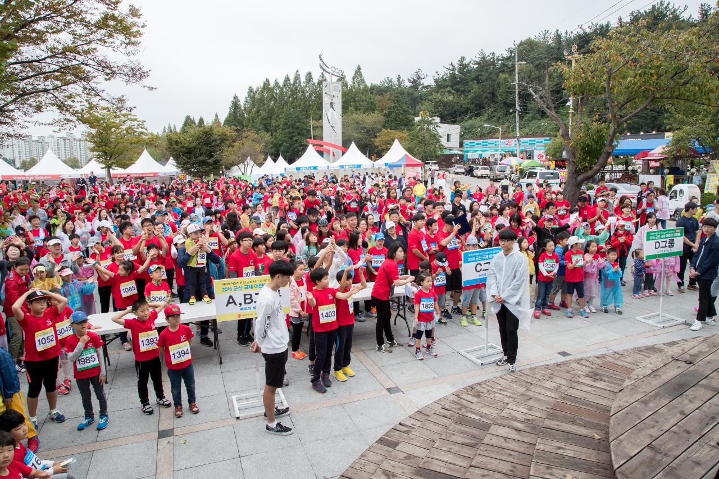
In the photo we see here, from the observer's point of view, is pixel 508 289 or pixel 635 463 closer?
pixel 635 463

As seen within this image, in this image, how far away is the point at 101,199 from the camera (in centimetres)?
1859

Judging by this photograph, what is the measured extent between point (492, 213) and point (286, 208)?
5.98 meters

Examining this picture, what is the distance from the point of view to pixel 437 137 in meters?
48.3

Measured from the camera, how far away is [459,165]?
59531mm

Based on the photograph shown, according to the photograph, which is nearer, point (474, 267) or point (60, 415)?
point (60, 415)

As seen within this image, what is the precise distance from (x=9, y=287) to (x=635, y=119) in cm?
6551

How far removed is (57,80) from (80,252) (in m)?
5.21

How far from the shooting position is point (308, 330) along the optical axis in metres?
7.73

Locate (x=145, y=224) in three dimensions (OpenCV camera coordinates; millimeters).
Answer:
(-3507, -248, 7320)

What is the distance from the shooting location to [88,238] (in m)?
11.2

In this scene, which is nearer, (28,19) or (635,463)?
(635,463)

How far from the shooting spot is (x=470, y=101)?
260 ft

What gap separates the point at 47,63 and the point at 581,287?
11946 mm

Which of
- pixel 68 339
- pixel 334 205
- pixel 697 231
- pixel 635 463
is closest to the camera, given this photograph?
pixel 635 463

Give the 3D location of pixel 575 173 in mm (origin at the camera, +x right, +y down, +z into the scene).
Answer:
(7714, -2347, 15977)

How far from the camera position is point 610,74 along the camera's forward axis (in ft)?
44.1

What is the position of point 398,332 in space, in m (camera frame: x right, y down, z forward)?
(0.69, 1.65, 7.92)

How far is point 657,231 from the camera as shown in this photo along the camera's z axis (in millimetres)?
8109

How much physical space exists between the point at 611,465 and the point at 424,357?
13.8 feet

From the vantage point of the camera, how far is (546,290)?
8547mm

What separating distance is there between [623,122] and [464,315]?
946 centimetres

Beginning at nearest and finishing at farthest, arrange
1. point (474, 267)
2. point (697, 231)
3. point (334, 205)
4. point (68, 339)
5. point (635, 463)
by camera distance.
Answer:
1. point (635, 463)
2. point (68, 339)
3. point (474, 267)
4. point (697, 231)
5. point (334, 205)
